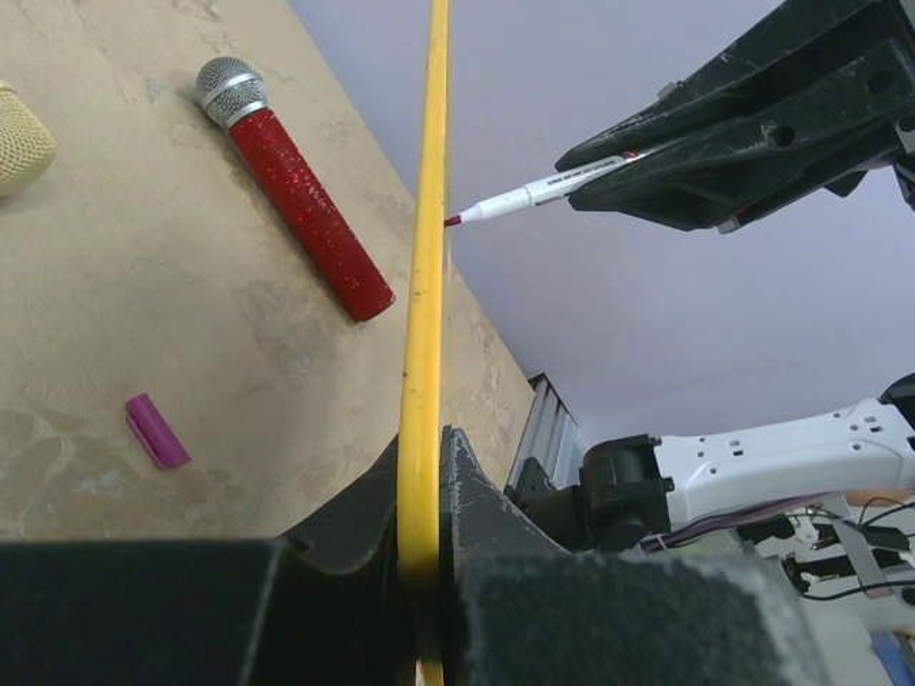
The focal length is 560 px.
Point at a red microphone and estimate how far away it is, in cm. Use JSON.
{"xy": [309, 215], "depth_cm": 44.6}
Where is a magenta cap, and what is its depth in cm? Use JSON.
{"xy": [156, 432], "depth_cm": 27.8}
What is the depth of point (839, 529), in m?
0.764
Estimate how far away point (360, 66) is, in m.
0.682
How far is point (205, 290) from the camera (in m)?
0.356
